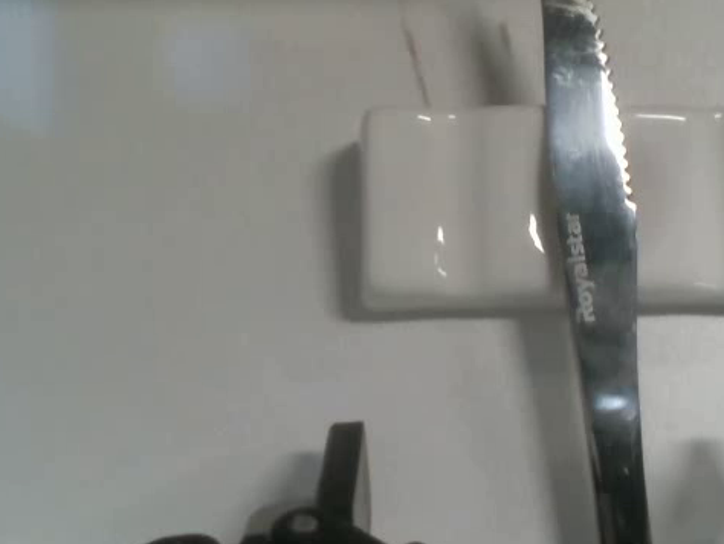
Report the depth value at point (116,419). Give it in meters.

About 0.209 m.

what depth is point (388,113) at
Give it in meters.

About 0.209 m.

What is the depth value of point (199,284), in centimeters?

About 21.8 cm.

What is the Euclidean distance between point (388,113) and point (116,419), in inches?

About 3.6 in.

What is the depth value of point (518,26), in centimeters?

About 23.6 cm.

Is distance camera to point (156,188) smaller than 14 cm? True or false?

False.

